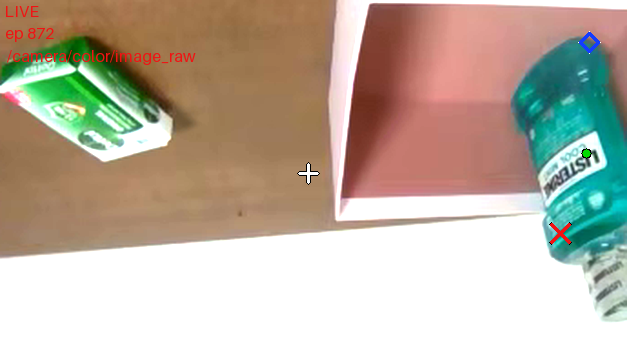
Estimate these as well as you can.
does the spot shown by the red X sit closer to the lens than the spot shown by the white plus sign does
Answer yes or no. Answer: yes
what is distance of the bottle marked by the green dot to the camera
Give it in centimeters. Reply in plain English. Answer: Its depth is about 33.1 centimeters.
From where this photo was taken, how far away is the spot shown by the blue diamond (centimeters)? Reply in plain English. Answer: About 36.9 centimeters from the camera.
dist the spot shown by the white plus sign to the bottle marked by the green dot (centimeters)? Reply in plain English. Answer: approx 25.3 centimeters
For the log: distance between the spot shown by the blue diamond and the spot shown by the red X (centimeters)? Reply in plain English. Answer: About 13.4 centimeters, straight-line.
